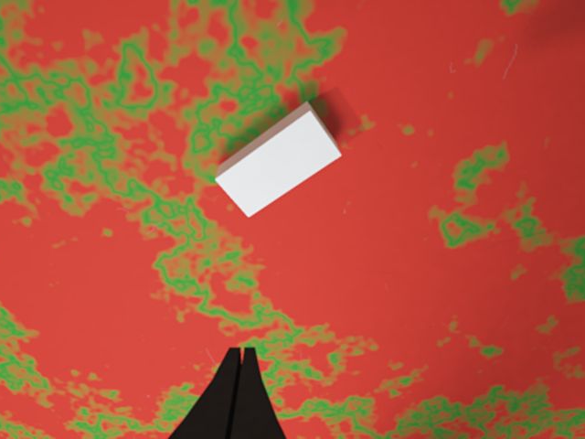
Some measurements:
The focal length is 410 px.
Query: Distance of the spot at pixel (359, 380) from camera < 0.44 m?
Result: yes
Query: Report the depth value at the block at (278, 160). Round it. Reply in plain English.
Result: In this image, the depth of the block at (278, 160) is roughly 0.18 m.
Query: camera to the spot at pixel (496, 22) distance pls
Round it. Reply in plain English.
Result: From where the picture was taken, the spot at pixel (496, 22) is about 0.17 m away.
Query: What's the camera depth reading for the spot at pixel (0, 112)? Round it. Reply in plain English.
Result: The scene depth at the spot at pixel (0, 112) is 0.18 m.
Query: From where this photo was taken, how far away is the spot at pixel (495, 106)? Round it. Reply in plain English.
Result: Relative to the camera, the spot at pixel (495, 106) sits at a depth of 0.19 m.
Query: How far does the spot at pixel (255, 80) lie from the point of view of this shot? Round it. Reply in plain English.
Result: From where the picture was taken, the spot at pixel (255, 80) is about 0.18 m away.
